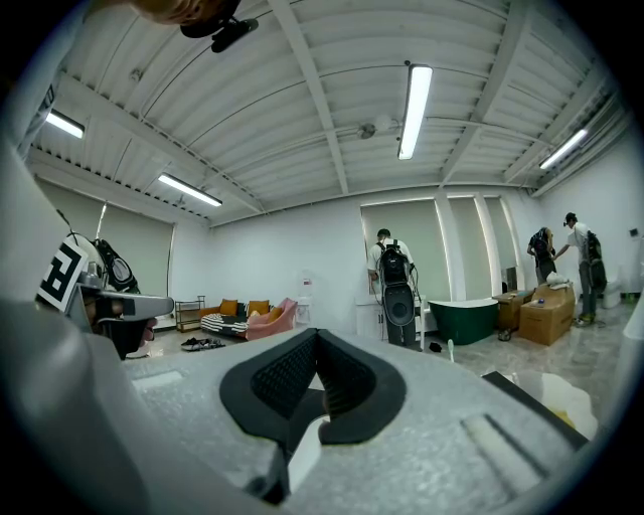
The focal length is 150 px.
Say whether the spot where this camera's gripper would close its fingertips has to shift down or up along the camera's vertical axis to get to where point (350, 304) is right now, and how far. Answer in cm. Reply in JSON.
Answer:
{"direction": "down", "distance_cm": 81.9}

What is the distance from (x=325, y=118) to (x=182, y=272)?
421.4 cm

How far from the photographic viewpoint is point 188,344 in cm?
178.9

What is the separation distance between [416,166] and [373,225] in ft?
4.373

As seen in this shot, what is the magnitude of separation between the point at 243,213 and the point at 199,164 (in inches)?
66.89

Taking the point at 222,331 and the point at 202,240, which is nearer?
the point at 222,331

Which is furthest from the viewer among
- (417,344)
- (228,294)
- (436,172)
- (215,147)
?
(228,294)

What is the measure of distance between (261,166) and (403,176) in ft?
8.263

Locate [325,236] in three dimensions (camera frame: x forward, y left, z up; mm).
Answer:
(2936, -125, 356)

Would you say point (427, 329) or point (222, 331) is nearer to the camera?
point (427, 329)

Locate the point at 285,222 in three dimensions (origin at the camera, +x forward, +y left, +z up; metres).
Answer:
(3.226, 0.735, 0.705)

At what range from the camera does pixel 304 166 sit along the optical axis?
2.226 meters

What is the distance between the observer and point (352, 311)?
2557 mm

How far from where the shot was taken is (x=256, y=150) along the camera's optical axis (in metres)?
1.780

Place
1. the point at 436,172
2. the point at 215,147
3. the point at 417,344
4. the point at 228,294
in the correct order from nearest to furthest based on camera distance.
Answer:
the point at 215,147 → the point at 417,344 → the point at 436,172 → the point at 228,294

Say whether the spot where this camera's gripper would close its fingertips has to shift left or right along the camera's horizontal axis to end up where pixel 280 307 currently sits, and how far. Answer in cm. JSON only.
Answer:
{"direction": "left", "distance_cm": 60.8}

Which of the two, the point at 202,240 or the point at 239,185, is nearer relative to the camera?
the point at 239,185

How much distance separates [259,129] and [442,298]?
3846 millimetres

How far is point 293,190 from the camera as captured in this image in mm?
2868

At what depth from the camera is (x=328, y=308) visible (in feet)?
8.767

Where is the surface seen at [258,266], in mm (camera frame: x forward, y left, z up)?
(3226, 1348, -242)

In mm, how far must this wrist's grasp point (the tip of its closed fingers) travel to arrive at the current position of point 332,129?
1937

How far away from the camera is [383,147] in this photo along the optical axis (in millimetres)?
1821

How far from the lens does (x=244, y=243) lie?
3.440 meters

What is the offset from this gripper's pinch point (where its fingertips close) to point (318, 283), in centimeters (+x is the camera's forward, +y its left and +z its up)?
(270.2, 0.4, -47.2)

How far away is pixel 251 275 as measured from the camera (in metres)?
3.235

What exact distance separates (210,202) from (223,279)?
1.949 metres
